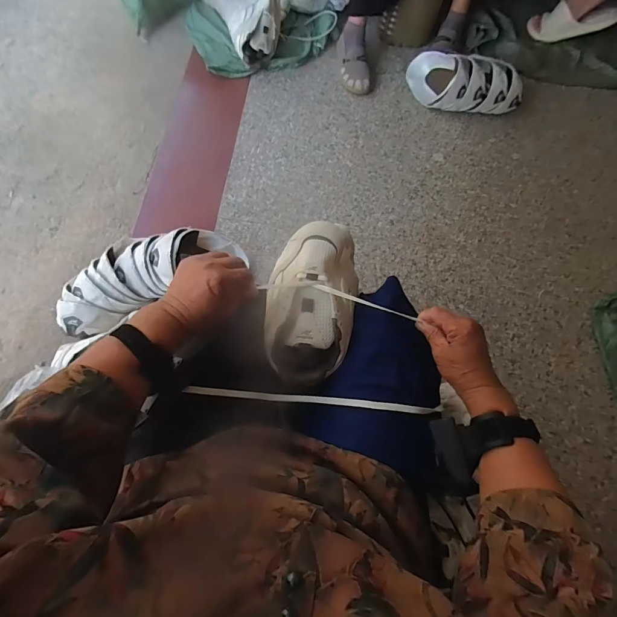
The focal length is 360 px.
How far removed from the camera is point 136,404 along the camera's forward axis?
350 millimetres

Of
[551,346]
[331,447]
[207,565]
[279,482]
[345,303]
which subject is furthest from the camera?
[551,346]

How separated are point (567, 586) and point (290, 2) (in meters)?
1.639

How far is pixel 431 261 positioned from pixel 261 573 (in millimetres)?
917

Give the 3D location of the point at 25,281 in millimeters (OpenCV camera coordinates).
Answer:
(-781, -74, 991)

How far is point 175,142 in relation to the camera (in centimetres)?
112.1

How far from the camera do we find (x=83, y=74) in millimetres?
1262

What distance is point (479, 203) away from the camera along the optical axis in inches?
42.71

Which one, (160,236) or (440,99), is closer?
(160,236)

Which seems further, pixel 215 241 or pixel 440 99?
pixel 440 99

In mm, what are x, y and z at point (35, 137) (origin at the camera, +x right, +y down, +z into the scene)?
(-902, -563, 1186)

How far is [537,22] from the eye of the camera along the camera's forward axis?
1.395 metres

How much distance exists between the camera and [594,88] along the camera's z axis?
1.299 metres

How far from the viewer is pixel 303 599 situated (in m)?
0.228

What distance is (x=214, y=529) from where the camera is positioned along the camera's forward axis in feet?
0.821

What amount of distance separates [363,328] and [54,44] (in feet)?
5.745

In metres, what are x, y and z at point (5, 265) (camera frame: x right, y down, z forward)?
(-0.855, -0.122, 1.015)

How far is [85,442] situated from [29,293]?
0.899 metres

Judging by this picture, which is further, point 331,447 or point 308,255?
point 308,255

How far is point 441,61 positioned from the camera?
117.3 cm

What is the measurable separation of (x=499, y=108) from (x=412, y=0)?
1.529ft

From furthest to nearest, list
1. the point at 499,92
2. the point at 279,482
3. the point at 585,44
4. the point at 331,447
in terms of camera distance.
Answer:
the point at 585,44 > the point at 499,92 > the point at 331,447 > the point at 279,482

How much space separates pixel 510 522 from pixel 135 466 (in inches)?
15.14
